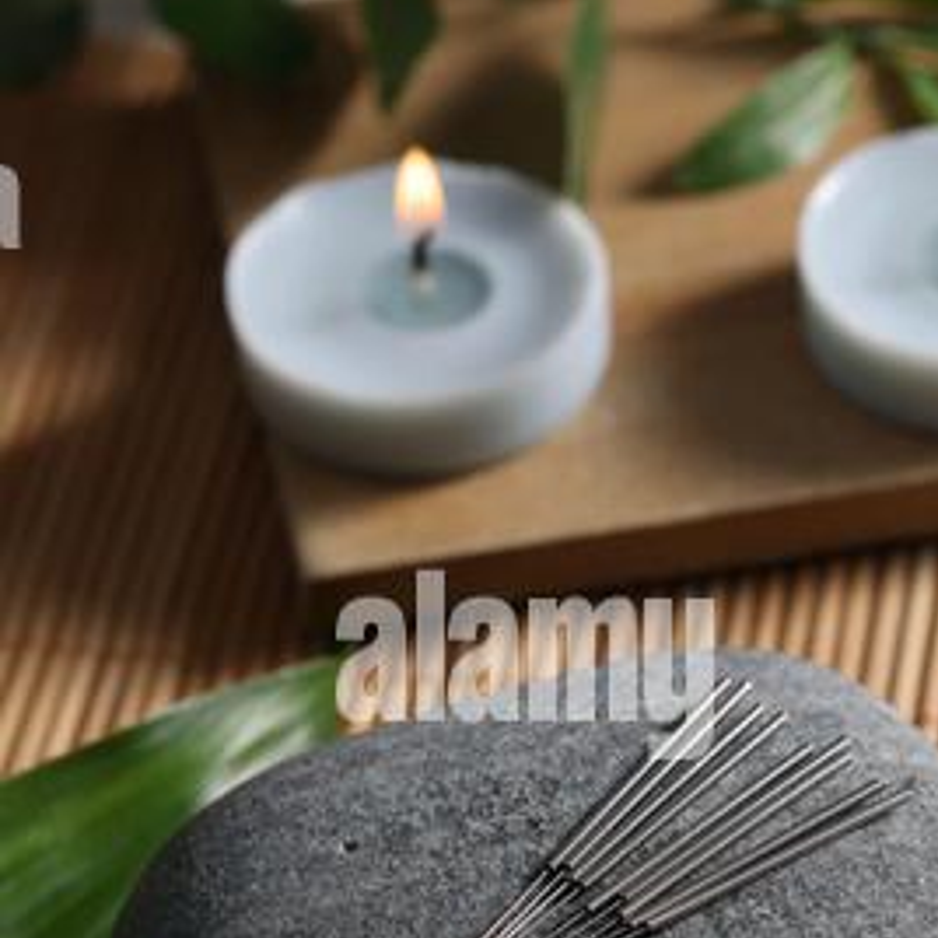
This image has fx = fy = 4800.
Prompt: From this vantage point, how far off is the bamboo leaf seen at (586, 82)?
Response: I'd estimate 49.6 centimeters.

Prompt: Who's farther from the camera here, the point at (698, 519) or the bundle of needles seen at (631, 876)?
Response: The point at (698, 519) is the more distant one.

